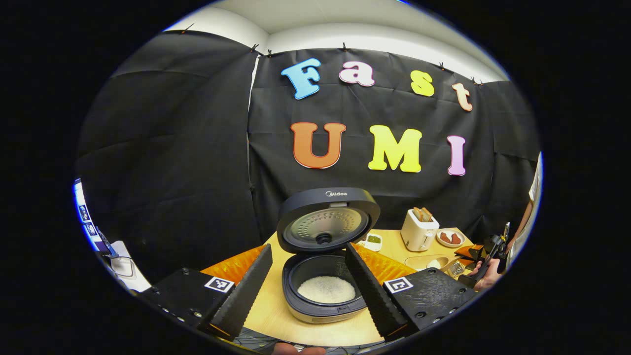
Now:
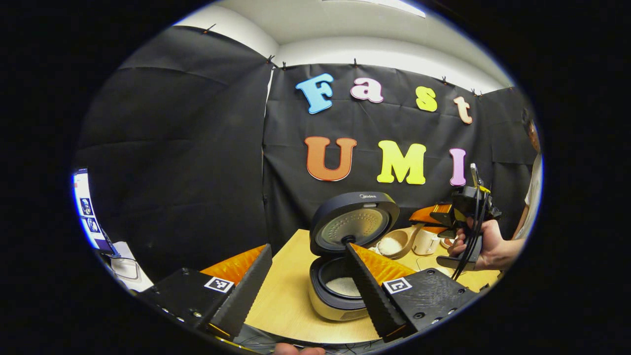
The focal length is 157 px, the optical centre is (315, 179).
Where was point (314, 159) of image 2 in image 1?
[301, 146]
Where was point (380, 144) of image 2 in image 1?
[372, 129]
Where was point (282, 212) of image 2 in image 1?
[270, 202]
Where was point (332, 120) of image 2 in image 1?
[319, 104]
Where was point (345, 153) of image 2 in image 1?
[334, 139]
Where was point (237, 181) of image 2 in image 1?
[222, 172]
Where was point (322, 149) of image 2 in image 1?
[309, 135]
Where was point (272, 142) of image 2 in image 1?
[258, 130]
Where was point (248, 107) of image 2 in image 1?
[231, 97]
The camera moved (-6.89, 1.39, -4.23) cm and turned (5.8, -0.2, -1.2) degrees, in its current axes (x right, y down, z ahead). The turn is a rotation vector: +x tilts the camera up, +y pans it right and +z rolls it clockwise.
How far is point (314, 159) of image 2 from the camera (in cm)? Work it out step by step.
Same point in image 1: (301, 146)
Lens distortion: small
With the camera's turn undone = (301, 146) rotated by (-5.8, 0.2, 1.2) degrees = (302, 162)
Disparity in x = 302 − 314 = -12 px
Pixels from centre = 302 − 315 = -13 px
Depth = (focal length × move right − pixels from centre × move ahead) ÷ disparity = (157 × (-6.89) − (-13) × (-4.23)) ÷ (-12) = (-1081.73 − 54.99) ÷ (-12) = -1136.72 ÷ (-12) = 94.7 cm
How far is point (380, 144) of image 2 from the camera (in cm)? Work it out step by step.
Same point in image 1: (372, 129)
Lens distortion: too large to triangulate
Depth ≈ 87.5 cm
